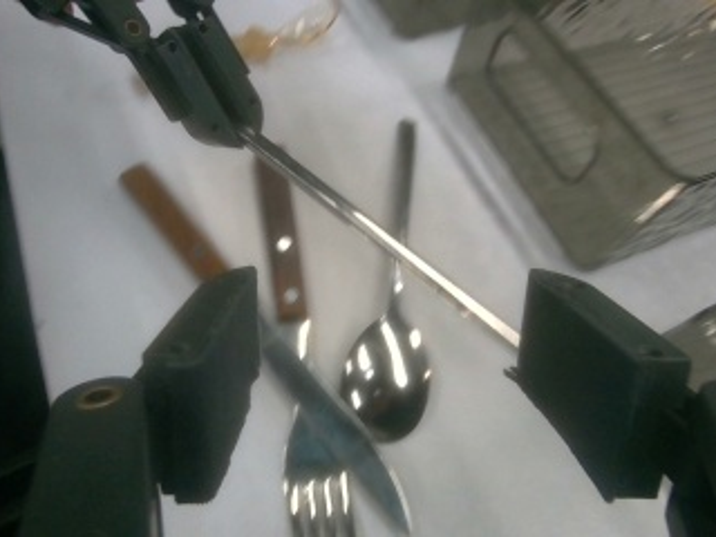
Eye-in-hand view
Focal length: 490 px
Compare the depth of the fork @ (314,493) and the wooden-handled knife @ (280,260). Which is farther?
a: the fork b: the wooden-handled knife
b: the wooden-handled knife
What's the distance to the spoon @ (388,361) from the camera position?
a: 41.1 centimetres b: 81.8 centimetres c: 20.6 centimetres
c: 20.6 centimetres
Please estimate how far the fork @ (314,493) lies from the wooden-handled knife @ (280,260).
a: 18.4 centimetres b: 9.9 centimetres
b: 9.9 centimetres
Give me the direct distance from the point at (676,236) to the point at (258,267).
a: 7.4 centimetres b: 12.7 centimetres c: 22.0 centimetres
c: 22.0 centimetres
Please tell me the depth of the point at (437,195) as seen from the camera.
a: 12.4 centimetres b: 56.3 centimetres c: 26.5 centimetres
c: 26.5 centimetres
